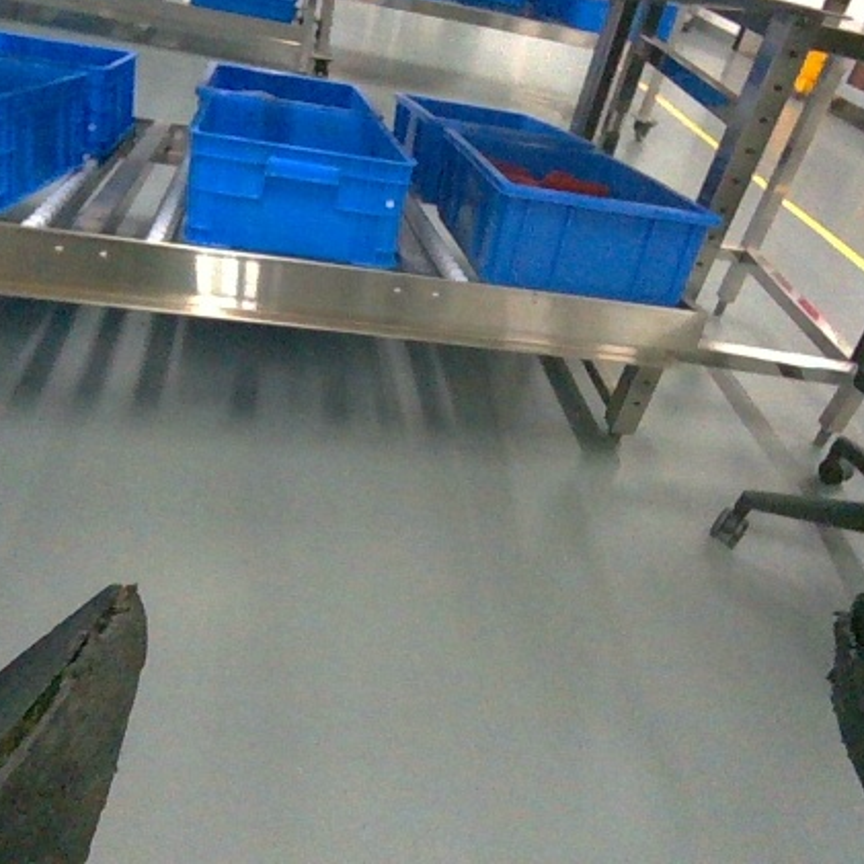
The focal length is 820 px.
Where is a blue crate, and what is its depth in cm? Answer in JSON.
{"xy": [290, 177], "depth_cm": 121.2}
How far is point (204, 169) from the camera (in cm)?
119.3
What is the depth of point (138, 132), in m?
1.886
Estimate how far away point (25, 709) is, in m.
0.078
